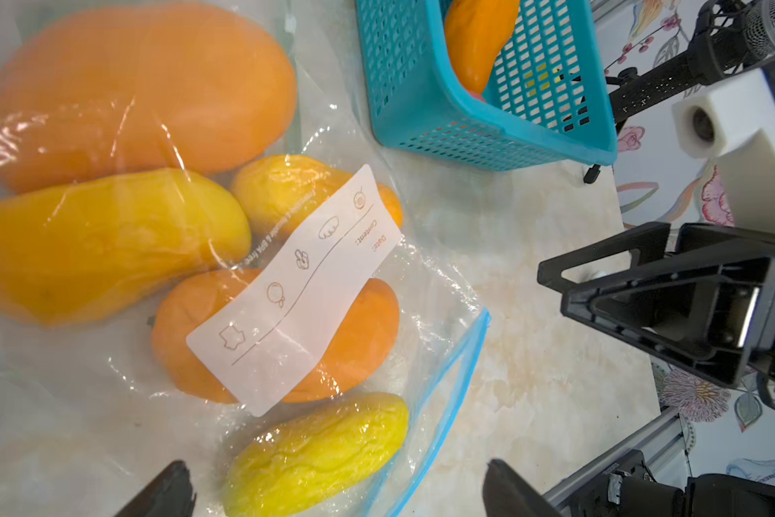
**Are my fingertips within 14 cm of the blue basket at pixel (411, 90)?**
No.

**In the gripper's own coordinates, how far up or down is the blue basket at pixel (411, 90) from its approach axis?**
Up 9.9 cm.

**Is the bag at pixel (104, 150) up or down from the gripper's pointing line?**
Up.

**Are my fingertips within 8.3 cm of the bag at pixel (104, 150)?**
No.

